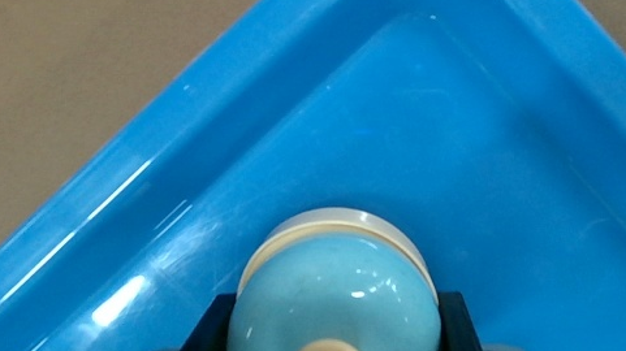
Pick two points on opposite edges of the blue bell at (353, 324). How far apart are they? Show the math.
Physical span ≈ 5.4 cm
Opposite edges: (229, 324), (440, 324)
Span in the image = 440 − 229 = 211 px
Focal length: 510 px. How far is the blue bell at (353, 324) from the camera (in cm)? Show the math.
Depth = focal length × physical span ÷ span in the image = 510 × 5.4 ÷ 211 = 13.1 cm
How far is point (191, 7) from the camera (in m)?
0.163
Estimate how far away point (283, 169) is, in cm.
16.2
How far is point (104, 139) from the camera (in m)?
0.166
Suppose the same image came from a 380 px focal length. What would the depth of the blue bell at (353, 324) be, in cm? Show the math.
Depth = focal length × physical span ÷ span in the image = 380 × 5.4 ÷ 211 = 9.7 cm
